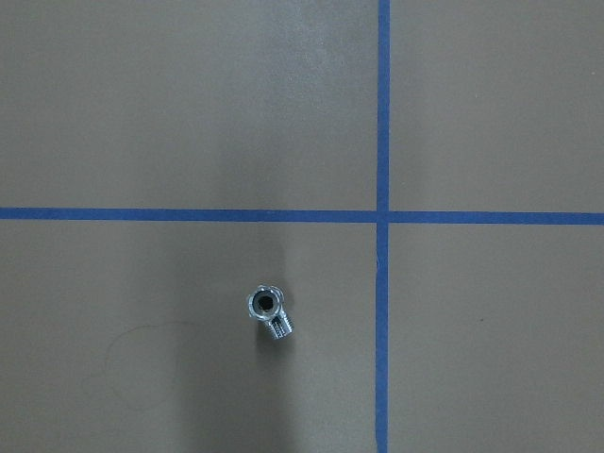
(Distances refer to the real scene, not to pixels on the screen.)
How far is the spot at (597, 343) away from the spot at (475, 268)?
11.5 centimetres
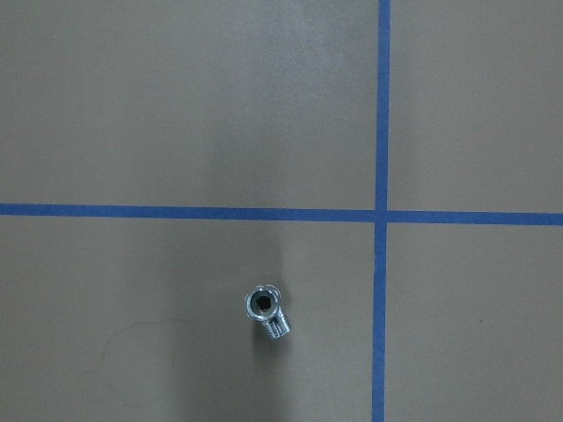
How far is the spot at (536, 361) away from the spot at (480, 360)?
4.4 centimetres
